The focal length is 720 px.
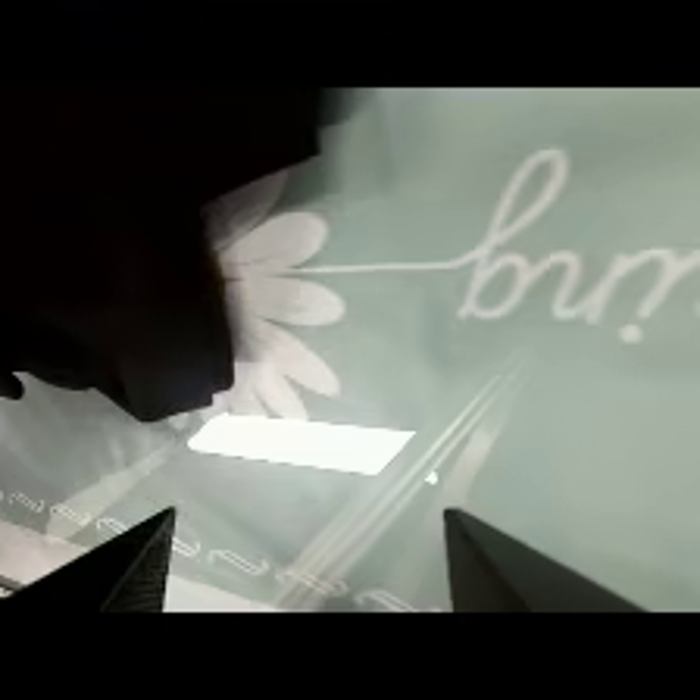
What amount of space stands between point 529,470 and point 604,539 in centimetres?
2.7

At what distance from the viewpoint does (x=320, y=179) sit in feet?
0.63

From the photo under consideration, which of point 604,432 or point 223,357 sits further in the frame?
point 223,357

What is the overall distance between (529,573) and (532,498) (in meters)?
0.06

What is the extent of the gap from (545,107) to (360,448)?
0.12 m

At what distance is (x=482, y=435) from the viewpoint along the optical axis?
201 millimetres

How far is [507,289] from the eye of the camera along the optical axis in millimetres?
175

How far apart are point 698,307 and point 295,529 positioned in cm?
16.5

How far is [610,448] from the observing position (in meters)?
0.18

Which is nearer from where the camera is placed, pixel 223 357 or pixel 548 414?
pixel 548 414

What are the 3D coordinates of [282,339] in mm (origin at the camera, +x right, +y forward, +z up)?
(-7, 229, 16)

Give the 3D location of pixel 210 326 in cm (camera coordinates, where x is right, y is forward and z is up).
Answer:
(-3.1, 23.7, 2.1)

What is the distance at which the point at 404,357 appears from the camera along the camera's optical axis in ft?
0.67

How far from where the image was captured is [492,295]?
17.8 cm

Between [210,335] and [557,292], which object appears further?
[210,335]

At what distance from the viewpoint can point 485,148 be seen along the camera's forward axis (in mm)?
163

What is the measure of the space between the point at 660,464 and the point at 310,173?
116 millimetres

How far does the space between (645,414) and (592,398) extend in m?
0.01

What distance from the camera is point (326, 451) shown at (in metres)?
0.24

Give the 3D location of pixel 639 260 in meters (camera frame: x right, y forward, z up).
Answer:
(0.072, 0.155, 0.028)

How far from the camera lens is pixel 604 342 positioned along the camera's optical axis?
0.17 metres
